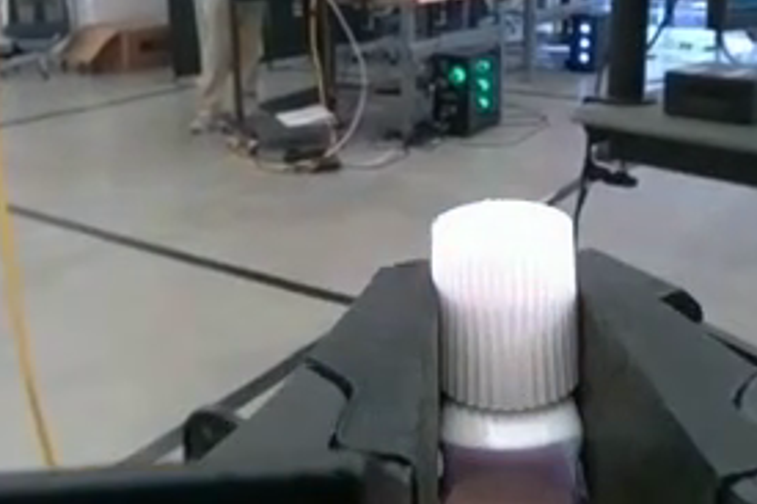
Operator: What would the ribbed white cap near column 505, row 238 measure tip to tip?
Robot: 2.2cm.
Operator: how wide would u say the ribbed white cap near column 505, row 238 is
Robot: 1.4cm.
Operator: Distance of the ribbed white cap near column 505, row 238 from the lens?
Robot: 9.1cm.
